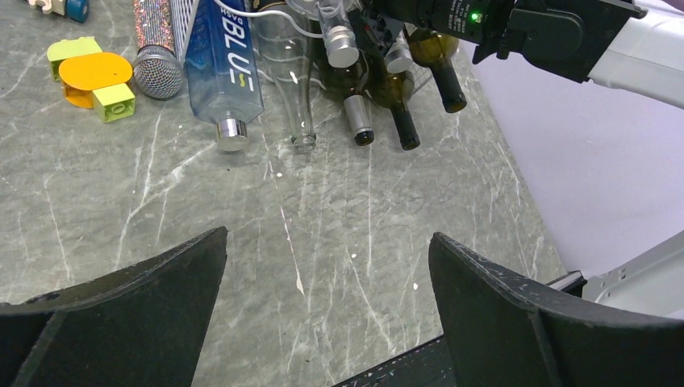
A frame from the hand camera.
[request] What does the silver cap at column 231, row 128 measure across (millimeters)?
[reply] It's about 31 millimeters across.
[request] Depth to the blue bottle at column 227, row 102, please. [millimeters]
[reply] The camera is 364 millimeters from the blue bottle at column 227, row 102.
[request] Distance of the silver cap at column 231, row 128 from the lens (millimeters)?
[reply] I'd estimate 372 millimeters.
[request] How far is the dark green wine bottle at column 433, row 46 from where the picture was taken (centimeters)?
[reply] Roughly 47.5 centimeters from the viewpoint.
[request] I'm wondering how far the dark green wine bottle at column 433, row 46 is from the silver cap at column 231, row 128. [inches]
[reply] Best guess: 11.7 inches.
